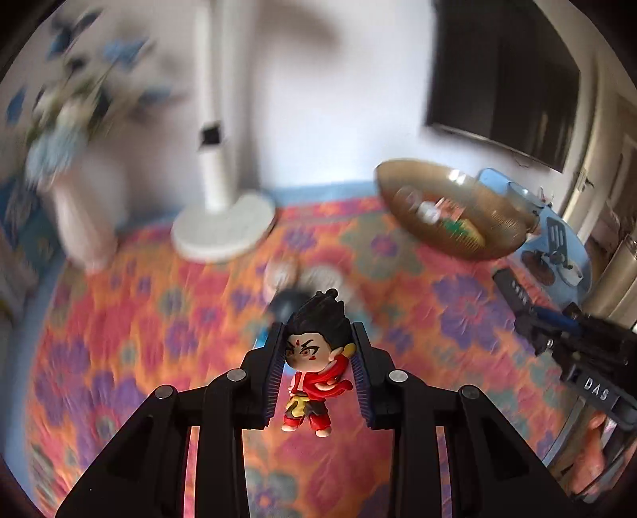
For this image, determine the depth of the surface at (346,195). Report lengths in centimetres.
The depth is 42.5cm.
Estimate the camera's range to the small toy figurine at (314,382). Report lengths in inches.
I'd estimate 4.6in.
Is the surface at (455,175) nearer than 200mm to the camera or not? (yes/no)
No
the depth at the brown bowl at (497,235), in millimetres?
Estimated at 343mm.
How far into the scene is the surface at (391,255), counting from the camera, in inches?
The depth is 12.5in.
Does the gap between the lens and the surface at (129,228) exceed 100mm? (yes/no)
Yes
